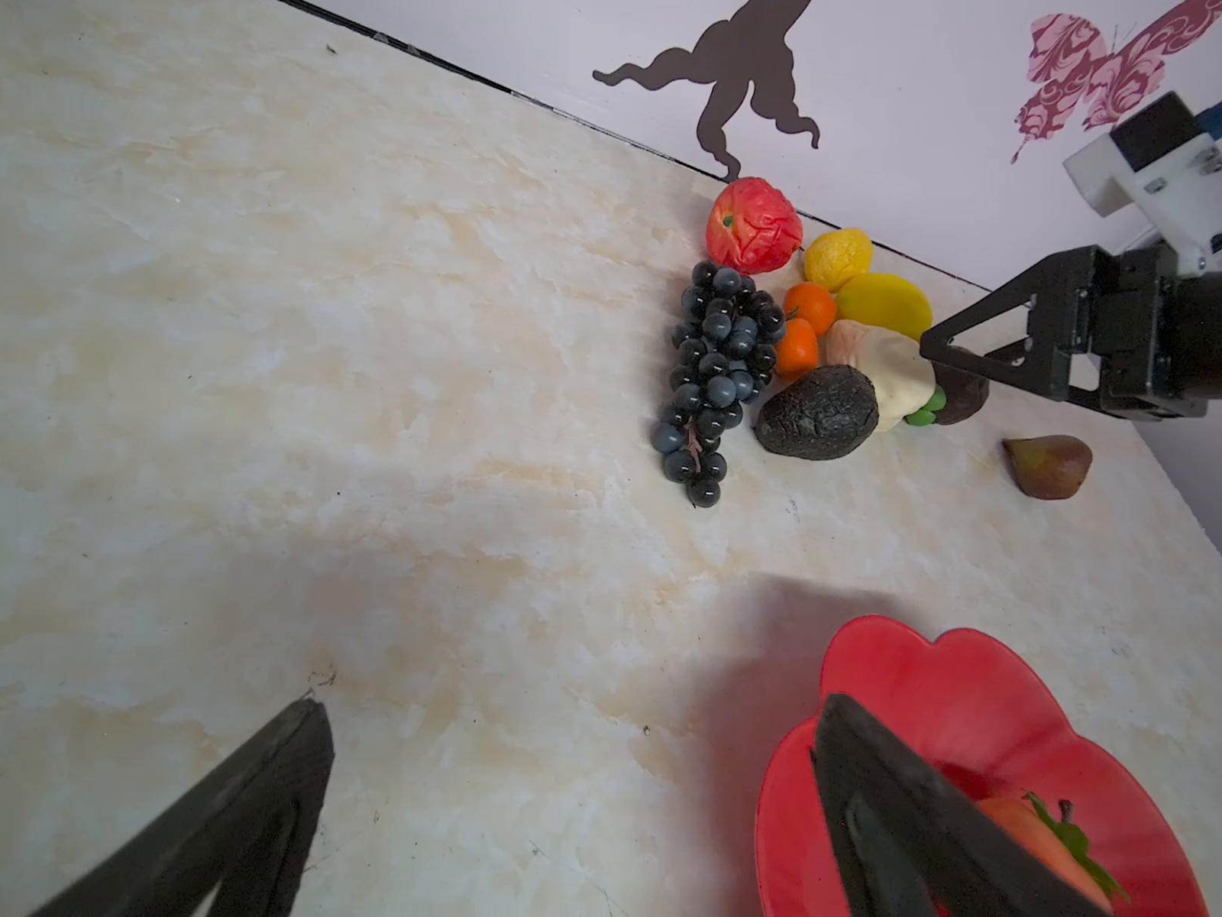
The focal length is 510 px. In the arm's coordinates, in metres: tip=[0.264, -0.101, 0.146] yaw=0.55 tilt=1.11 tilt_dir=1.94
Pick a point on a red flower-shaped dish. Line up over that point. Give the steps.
Red flower-shaped dish: at (958, 695)
Spot straight below the gripper: (447, 777)
Gap right in the image: about 0.258 m
Gap up in the image: about 0.036 m
Image right, in the arm's axes = (cos(yaw), sin(yaw)) = (cos(0.55), sin(0.55)) = (0.853, 0.523)
Image up, in the arm's axes = (-sin(yaw), cos(yaw)) = (-0.523, 0.853)
Move = gap right * image right + gap up * image up = 0.258 * (0.853, 0.523) + 0.036 * (-0.523, 0.853) = (0.201, 0.166) m
Goal = tip + move = (0.264, -0.101) + (0.201, 0.166) = (0.465, 0.065) m
Distance to move = sqrt(0.201^2 + 0.166^2) = 0.261 m
Already lined up (within 0.02 m)? 0.261 >= 0.02, so no
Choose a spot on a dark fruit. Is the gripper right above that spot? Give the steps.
Dark fruit: at (704, 491)
Spot straight below the gripper: (447, 777)
Gap right in the image: about 0.130 m
Gap up in the image: about 0.134 m
Image right, in the arm's axes = (cos(yaw), sin(yaw)) = (cos(0.55), sin(0.55)) = (0.853, 0.523)
Image up, in the arm's axes = (-sin(yaw), cos(yaw)) = (-0.523, 0.853)
Move = gap right * image right + gap up * image up = 0.130 * (0.853, 0.523) + 0.134 * (-0.523, 0.853) = (0.041, 0.182) m
Goal = tip + move = (0.264, -0.101) + (0.041, 0.182) = (0.305, 0.081) m
Distance to move = sqrt(0.041^2 + 0.182^2) = 0.187 m
Lined up (within 0.02 m)? 0.187 >= 0.02, so no
